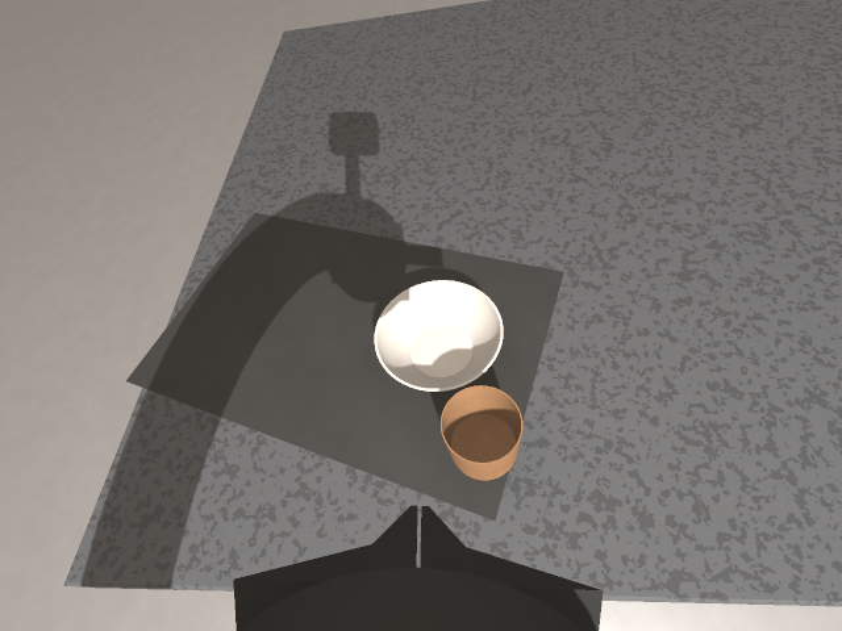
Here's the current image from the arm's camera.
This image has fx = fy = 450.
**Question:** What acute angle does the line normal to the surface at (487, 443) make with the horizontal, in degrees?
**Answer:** about 90°

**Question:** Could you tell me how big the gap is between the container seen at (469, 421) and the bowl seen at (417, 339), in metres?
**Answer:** about 0.012 m

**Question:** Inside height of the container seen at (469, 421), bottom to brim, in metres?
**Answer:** about 0.051 m

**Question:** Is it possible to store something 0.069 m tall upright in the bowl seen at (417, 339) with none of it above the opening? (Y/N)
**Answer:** N

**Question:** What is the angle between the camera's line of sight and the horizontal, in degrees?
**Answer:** about 55°

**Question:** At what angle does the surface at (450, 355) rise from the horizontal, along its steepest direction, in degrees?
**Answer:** about 0°

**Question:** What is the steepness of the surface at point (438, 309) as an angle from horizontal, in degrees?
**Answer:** about 45°

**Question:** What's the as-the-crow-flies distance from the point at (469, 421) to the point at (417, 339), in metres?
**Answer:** about 0.095 m

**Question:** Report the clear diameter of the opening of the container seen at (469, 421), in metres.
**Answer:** about 0.057 m

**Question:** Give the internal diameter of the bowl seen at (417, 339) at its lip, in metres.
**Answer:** about 0.110 m

